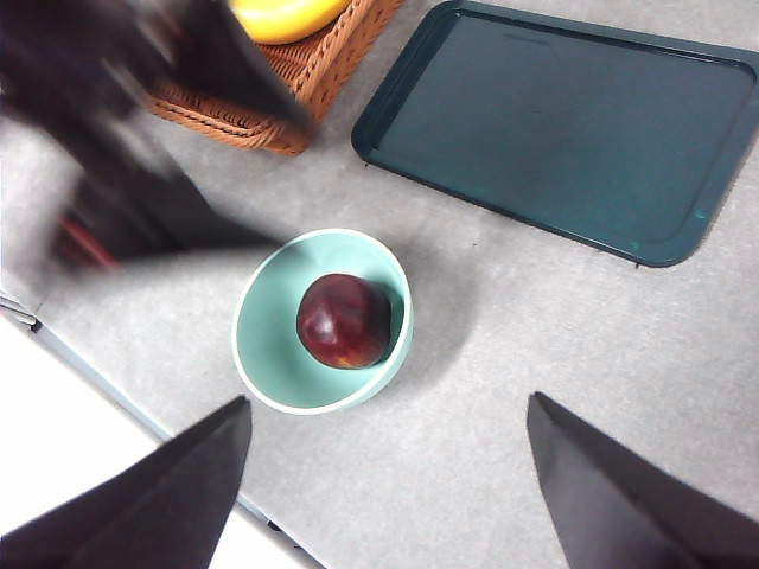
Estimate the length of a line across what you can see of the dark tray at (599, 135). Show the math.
Real size ≈ 26.7 cm
Opposite edges: (403, 51), (734, 171)
Apparent size = √((734 − 403)² + (171 − 51)²) = 352 px
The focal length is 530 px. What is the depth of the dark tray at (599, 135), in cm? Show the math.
Depth = focal length × real size ÷ apparent size = 530 × 26.7 ÷ 352 = 40.2 cm
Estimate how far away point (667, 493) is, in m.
0.08
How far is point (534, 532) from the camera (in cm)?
29.6
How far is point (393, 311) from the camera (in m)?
0.36
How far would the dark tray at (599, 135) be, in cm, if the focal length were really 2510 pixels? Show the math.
Depth = focal length × real size ÷ apparent size = 2510 × 26.7 ÷ 352 = 190.4 cm
